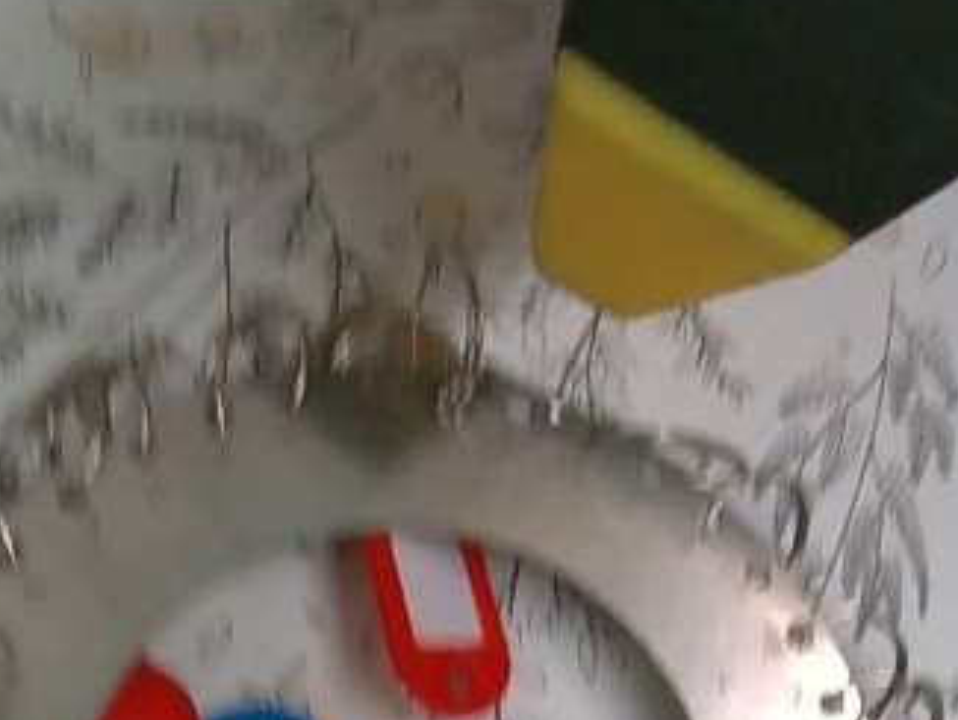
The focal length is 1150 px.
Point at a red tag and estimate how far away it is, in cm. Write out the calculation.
Pixel: (443, 635)
Endpoints: (421, 541), (464, 715)
Size in pixels = √((464 − 421)² + (715 − 541)²) = 179 px
True size ≈ 2.8 cm
Depth = focal length × true size / size in pixels = 1150 × 2.8 / 179 = 18.0 cm
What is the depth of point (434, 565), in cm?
17.7
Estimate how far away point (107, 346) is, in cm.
18.3
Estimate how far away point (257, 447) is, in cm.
18.1
